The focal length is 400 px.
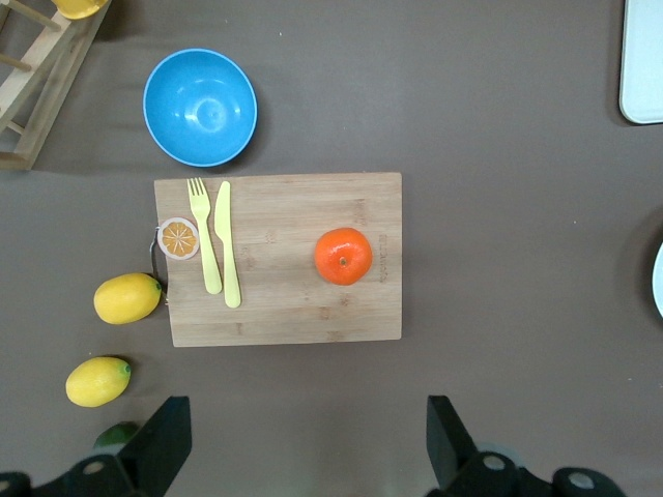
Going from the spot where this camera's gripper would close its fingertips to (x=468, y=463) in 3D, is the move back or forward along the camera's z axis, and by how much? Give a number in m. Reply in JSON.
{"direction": "back", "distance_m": 0.058}

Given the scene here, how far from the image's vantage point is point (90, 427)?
1.978 ft

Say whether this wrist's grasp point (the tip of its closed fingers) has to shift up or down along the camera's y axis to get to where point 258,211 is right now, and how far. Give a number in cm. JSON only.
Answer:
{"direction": "up", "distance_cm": 11.7}

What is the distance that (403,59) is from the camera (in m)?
0.52

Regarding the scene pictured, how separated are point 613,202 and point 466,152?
8.94 inches

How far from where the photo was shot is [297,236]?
21.55 inches

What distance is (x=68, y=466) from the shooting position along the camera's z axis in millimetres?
612

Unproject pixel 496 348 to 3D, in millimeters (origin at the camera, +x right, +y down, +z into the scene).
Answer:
(243, 144, 601)

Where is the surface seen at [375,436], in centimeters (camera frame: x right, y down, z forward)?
(6.3, 28.5, 62.1)

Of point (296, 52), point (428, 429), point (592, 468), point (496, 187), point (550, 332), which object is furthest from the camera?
point (592, 468)

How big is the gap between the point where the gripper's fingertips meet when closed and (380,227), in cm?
40.3

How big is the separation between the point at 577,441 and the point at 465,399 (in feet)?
0.66

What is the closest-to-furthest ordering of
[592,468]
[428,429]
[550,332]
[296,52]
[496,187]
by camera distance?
[428,429]
[296,52]
[496,187]
[550,332]
[592,468]

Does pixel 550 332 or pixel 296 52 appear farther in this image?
pixel 550 332

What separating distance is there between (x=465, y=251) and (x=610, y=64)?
0.31 meters

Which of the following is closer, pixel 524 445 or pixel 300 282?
pixel 300 282

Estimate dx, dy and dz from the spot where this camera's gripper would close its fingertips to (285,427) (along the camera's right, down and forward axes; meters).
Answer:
(-0.065, 0.205, 0.449)

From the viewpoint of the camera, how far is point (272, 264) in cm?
55.3

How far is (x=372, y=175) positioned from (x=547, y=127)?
25.0 cm

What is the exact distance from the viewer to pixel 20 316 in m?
0.57

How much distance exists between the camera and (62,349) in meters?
0.58

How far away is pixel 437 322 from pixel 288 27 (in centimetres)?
45.2

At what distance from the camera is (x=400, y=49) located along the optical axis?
20.45 inches

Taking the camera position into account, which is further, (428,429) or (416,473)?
(416,473)

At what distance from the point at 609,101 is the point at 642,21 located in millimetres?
102

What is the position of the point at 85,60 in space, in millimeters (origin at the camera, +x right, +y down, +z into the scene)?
(-320, -247, 510)

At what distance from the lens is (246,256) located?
1.803ft
